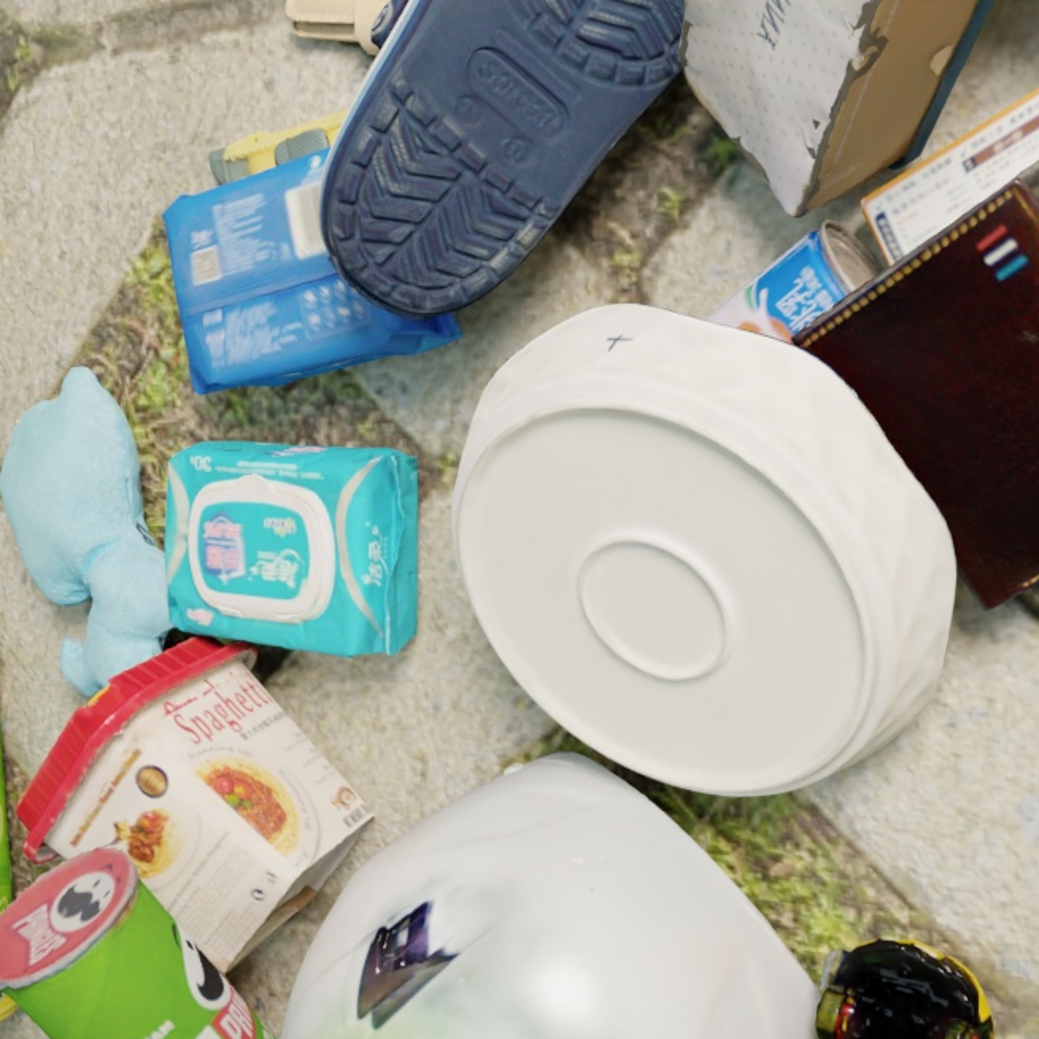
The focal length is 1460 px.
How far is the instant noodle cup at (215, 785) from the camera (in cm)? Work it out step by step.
Edge pixels: (25, 856), (254, 651)
Actual size: about 14.6 cm
Apparent size = sqrt((254 - 25)^2 + (856 - 651)^2) = 307 px
Distance from the camera = focal length * actual size / apparent size = 1460 * 14.6 / 307 = 69.4 cm
